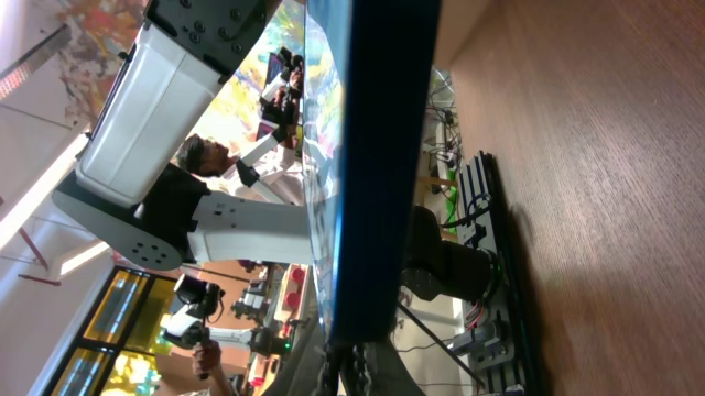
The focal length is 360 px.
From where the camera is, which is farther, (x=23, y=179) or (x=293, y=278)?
(x=23, y=179)

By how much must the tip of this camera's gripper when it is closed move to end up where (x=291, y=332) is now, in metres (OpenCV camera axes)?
(-0.221, 0.482, 1.267)

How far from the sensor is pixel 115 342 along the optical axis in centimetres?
358.8

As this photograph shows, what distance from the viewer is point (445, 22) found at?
735mm

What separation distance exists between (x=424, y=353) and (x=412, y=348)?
16.9 cm

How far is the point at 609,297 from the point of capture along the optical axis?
304mm

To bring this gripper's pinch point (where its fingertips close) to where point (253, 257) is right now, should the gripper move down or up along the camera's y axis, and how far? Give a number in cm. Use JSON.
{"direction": "down", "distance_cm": 2.8}

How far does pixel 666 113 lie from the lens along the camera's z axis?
0.30m

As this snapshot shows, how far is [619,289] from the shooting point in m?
0.30

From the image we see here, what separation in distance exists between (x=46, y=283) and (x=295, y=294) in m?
3.35

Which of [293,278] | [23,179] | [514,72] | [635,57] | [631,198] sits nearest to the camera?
[631,198]

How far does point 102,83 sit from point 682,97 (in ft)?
11.50

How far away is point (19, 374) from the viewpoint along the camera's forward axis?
10.058 feet

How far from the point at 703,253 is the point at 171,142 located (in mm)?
401

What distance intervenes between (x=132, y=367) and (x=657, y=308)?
14.418 feet

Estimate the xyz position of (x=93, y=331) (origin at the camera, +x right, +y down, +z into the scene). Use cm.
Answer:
(-257.4, 134.9, 355.4)

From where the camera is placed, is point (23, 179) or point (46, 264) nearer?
point (23, 179)

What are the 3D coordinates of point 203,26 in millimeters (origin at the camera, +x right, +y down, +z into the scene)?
(-91, -106, 220)

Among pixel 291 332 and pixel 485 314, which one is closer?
pixel 485 314

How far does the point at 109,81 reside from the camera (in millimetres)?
2833

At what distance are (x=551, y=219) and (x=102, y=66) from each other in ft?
10.97

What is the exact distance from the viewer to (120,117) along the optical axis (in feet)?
0.88

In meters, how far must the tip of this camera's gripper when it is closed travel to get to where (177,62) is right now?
0.22

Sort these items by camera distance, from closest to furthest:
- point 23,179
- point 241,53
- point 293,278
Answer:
1. point 241,53
2. point 293,278
3. point 23,179

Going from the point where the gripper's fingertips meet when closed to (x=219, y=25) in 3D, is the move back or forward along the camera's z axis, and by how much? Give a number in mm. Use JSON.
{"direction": "forward", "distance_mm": 123}

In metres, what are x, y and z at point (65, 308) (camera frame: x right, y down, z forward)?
(-2.778, 1.089, 3.464)

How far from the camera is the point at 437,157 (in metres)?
2.60
